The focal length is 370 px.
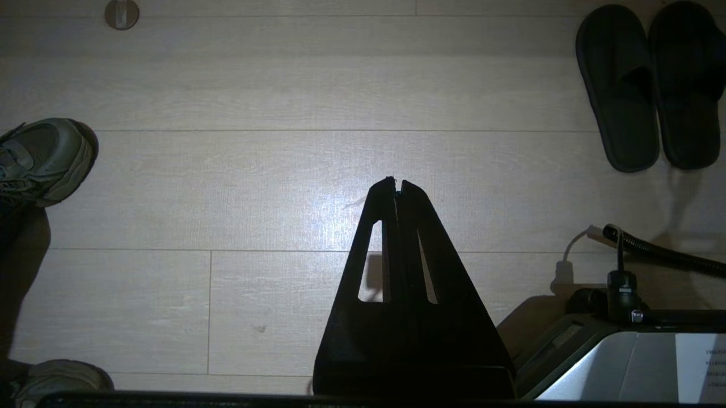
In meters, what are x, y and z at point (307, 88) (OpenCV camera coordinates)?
(-0.093, -0.200, 0.615)

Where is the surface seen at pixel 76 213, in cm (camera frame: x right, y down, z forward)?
(-46.0, 0.5, 60.1)

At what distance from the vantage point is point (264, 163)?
1.984 feet

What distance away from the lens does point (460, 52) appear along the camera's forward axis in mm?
620

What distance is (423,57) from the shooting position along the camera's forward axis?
0.62 m

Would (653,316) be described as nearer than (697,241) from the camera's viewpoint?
Yes

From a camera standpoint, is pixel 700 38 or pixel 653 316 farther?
pixel 700 38

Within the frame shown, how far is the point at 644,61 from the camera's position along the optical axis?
1.897ft

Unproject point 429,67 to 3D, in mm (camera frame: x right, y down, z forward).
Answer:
(108, -236, 618)

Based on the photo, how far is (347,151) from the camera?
0.61m

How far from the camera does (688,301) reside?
59.3cm

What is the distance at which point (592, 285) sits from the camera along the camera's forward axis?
1.950ft

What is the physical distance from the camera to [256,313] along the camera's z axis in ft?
1.93

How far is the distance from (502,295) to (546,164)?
0.730 feet

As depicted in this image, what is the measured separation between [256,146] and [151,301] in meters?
0.29

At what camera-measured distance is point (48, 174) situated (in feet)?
1.86

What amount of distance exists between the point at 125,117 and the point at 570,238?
29.28 inches

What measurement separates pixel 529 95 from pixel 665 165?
9.63 inches

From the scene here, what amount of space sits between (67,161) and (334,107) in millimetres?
417

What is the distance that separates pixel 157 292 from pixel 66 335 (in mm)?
155
